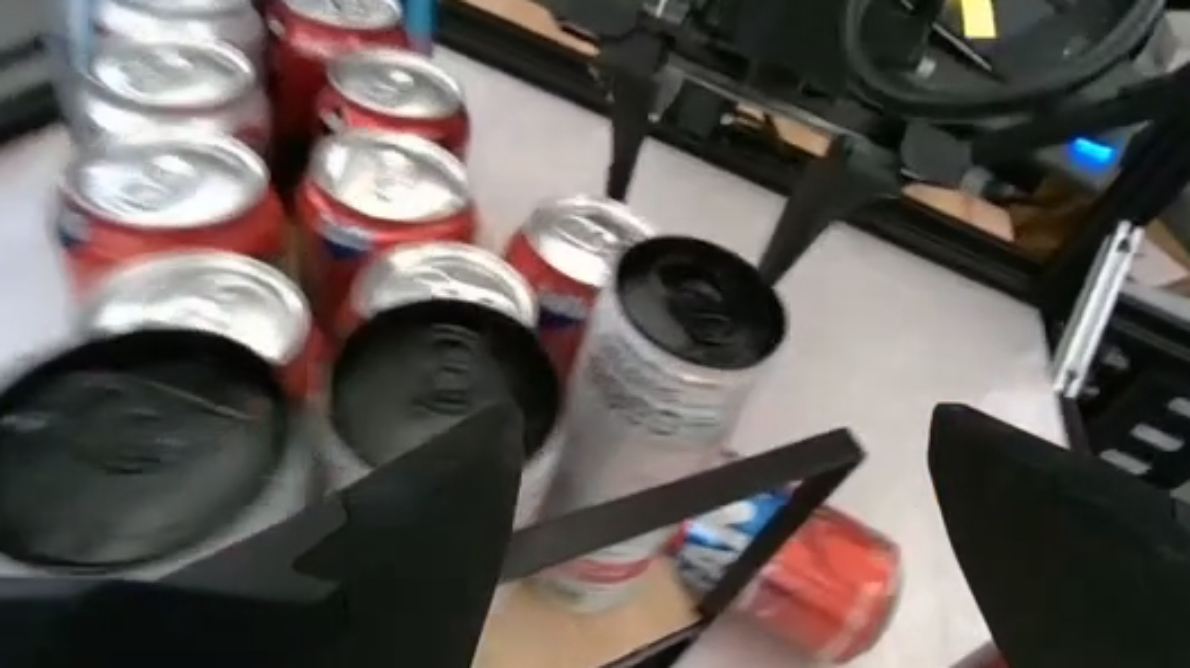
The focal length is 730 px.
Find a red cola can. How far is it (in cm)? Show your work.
Pixel: (385, 197)
Edge pixels: (300, 246), (454, 156)
Apparent size = √((454 - 300)² + (246 - 156)²) = 178 px
True size ≈ 6.4 cm
Distance from the camera = focal length × true size / apparent size = 730 × 6.4 / 178 = 26.2 cm
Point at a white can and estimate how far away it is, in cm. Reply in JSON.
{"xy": [685, 328], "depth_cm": 20.5}
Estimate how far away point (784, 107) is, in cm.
30.1
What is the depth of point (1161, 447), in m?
0.71
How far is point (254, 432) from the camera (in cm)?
14.3
